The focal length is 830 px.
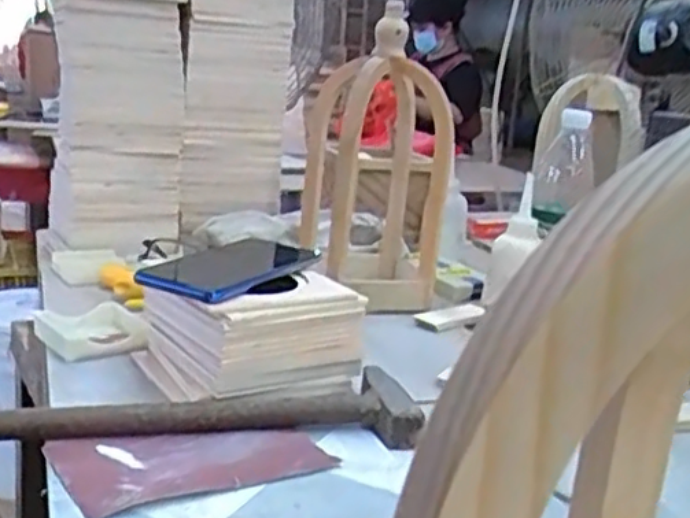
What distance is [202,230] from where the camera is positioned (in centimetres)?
94.9

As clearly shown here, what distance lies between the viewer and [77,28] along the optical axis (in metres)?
0.898

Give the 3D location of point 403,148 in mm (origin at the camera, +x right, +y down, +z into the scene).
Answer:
(66, -125, 940)

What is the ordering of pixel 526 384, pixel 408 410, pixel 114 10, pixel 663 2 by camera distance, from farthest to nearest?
pixel 663 2
pixel 114 10
pixel 408 410
pixel 526 384

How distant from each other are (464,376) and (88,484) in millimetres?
400

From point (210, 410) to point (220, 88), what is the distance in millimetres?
511

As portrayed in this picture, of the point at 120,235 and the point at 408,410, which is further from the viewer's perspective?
the point at 120,235

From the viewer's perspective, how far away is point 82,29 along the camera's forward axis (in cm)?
89.8

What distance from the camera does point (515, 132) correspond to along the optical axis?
2.124m

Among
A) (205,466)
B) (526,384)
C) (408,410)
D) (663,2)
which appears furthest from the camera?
(663,2)

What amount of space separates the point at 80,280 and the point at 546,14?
5.366 ft

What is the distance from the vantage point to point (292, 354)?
60.0 cm

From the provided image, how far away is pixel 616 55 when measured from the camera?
1.786m

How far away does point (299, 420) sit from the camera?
0.567 m

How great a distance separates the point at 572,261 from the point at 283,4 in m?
0.914

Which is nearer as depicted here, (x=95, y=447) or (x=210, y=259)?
(x=95, y=447)

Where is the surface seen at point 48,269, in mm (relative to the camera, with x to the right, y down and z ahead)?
(-310, 11, 860)

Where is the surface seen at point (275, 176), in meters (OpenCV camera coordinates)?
(-0.086, -0.102, 1.015)

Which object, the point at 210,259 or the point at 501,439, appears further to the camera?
the point at 210,259

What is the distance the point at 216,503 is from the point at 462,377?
378 millimetres

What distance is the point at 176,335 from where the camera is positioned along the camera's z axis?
2.000 feet

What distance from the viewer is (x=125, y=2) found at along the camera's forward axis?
2.898ft

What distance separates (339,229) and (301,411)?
0.287 m
